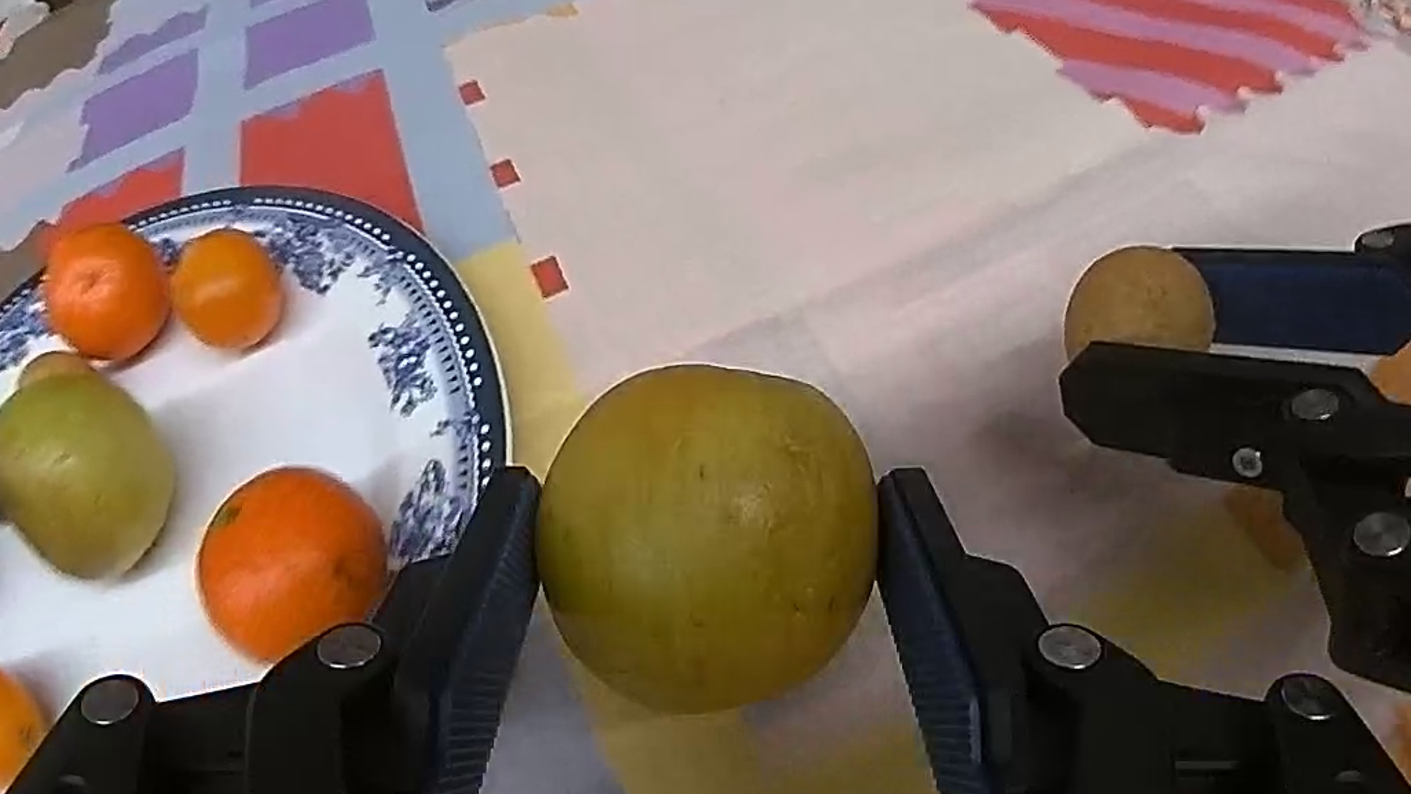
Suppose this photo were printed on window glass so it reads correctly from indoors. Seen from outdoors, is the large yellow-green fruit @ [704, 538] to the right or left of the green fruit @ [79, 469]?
Left.
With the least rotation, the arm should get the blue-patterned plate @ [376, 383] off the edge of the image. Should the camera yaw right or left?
Right.
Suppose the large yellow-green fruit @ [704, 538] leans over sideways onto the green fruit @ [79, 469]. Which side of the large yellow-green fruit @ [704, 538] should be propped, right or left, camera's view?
Left.
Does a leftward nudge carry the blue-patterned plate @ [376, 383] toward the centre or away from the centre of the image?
Away from the centre.
